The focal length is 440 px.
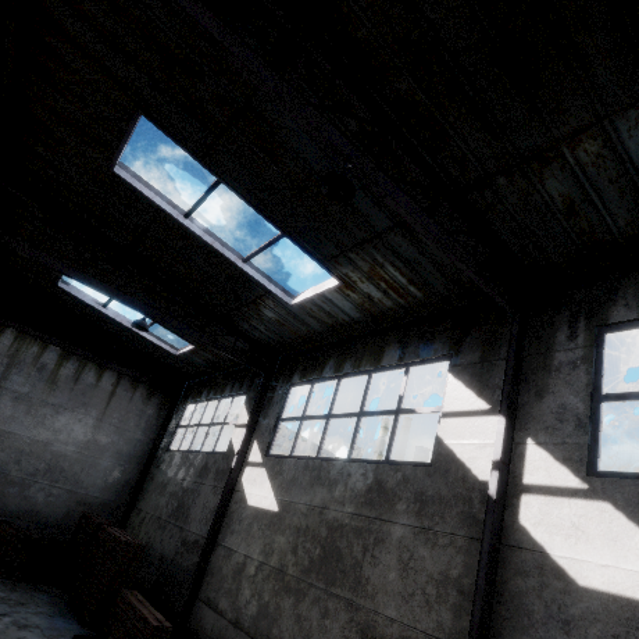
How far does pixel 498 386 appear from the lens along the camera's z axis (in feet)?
22.0

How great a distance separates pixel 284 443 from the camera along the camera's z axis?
4161cm

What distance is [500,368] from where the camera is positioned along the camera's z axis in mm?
6828

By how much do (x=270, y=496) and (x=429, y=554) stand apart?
16.3 ft

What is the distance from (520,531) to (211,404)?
35207 millimetres

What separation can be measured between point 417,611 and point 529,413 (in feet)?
10.6

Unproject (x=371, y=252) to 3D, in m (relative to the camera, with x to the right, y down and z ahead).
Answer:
(0.95, -1.15, 8.03)

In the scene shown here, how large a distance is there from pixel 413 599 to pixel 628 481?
3.35 metres

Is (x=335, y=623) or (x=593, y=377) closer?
(x=593, y=377)

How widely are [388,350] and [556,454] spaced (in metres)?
4.37

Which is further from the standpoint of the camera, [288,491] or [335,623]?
[288,491]

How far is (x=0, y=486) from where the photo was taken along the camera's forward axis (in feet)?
50.6

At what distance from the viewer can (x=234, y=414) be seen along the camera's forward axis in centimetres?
3910

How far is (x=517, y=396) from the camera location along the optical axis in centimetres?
632

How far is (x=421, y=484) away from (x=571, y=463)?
2406 millimetres

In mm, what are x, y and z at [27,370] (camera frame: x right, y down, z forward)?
(-10584, 1953, 16706)

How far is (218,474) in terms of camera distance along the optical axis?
12883 mm

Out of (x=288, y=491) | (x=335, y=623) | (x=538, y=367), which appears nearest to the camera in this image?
(x=538, y=367)

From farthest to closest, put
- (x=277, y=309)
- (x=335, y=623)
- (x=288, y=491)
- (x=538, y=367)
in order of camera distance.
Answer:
1. (x=277, y=309)
2. (x=288, y=491)
3. (x=335, y=623)
4. (x=538, y=367)

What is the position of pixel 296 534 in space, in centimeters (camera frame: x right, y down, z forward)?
(-46, 443, 874)

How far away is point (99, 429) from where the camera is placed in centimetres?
1754

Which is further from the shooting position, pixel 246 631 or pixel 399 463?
pixel 246 631

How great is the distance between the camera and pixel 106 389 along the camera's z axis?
18023mm
